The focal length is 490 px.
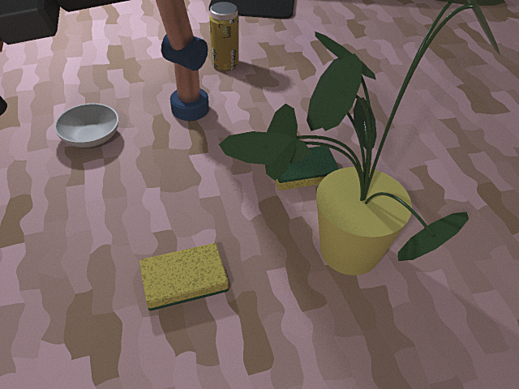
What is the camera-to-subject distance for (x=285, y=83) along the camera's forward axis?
3.469ft

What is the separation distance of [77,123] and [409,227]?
2.084 feet

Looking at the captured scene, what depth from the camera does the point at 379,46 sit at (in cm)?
117.3

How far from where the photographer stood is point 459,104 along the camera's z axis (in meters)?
1.020

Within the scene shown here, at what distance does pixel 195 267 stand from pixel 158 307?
2.92 inches

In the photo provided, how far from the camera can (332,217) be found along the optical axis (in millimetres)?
644

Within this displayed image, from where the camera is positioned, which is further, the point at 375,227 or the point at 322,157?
the point at 322,157

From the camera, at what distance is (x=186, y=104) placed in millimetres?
939

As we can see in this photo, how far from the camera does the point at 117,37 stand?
1.167 m

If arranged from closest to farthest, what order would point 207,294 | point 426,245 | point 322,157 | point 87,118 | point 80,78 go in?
point 426,245 < point 207,294 < point 322,157 < point 87,118 < point 80,78

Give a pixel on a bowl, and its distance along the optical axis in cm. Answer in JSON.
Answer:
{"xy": [87, 125], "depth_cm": 93.6}

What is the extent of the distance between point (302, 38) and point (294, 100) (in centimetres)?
25.7

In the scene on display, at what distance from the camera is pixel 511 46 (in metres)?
1.190

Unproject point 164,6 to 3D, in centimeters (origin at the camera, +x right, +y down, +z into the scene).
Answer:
(-15.2, -30.1, 77.9)

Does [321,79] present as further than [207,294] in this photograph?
No

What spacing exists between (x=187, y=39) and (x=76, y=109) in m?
0.262

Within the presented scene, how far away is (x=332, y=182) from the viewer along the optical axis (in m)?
0.689

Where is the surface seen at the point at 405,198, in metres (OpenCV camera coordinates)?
(0.202, 0.006, 0.671)
